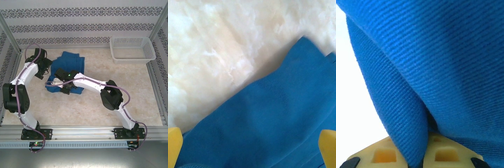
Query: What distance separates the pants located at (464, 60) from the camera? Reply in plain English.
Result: Somewhere near 5.9cm.
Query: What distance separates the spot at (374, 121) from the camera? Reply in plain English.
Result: Somewhere near 14.9cm.
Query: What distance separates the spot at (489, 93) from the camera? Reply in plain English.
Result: Somewhere near 6.7cm.
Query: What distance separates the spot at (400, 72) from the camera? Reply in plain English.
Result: Somewhere near 6.1cm.
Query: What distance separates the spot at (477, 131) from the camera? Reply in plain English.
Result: Somewhere near 7.9cm.
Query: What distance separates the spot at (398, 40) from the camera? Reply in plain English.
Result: Somewhere near 5.4cm.
